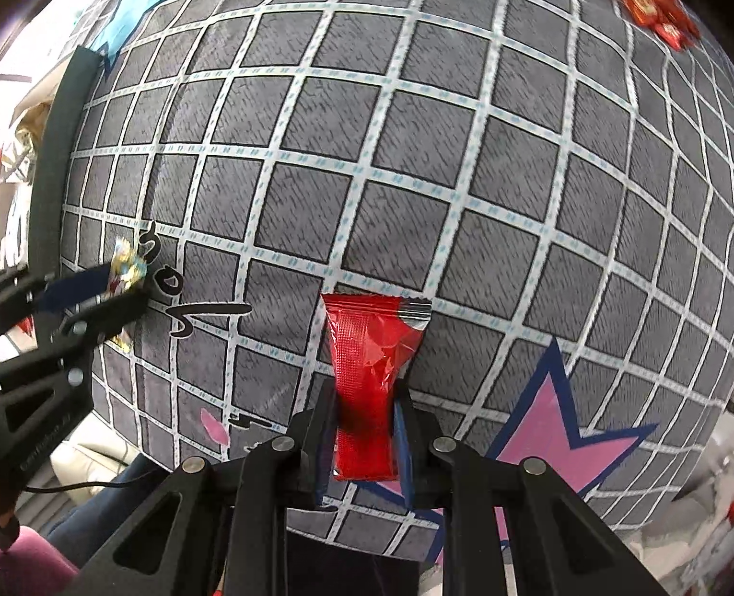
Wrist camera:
(1) In three-dimensional space, how far apart are the surface at (121, 357) and the surface at (180, 89) in centimeters? Roughly is fine.
Solution: Straight line: 20cm.
(2) Answer this for the image: the surface at (183, 340) closer to the camera than the surface at (384, 271)?
Solution: no
(3) Which of these is closer to the viewer: the surface at (304, 194) or the surface at (121, 357)?
Solution: That would be the surface at (304, 194).
(4) Looking at this photo, what's the depth of the surface at (386, 72) in centimeters? Roughly is fine.
Solution: Its depth is about 11cm.
(5) Check whether the distance from the camera to the surface at (180, 89) is below 28cm.
Solution: yes
